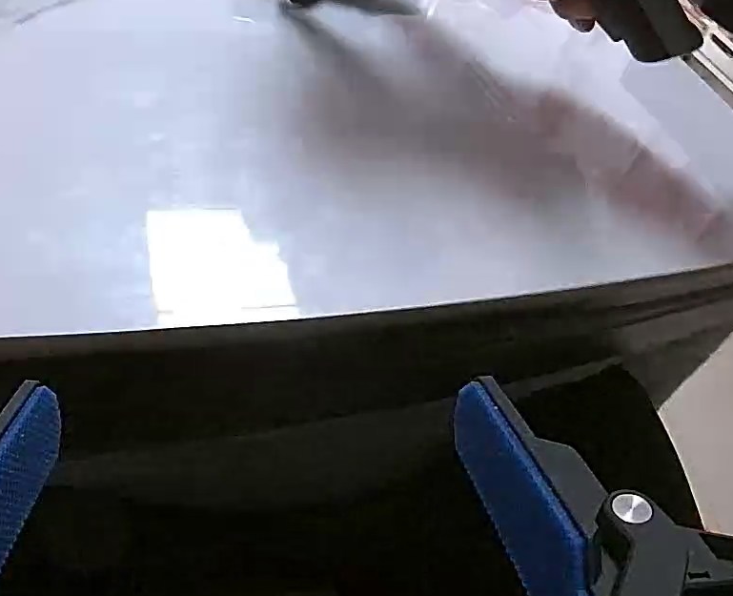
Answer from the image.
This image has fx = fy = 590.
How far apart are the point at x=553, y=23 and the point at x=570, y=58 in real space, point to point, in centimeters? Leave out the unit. 7.0
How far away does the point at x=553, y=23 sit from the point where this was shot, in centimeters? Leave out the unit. 41.1
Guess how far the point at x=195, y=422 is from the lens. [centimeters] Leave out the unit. 17.3
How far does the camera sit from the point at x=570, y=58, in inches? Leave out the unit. 14.3
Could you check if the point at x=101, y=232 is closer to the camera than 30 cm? Yes.
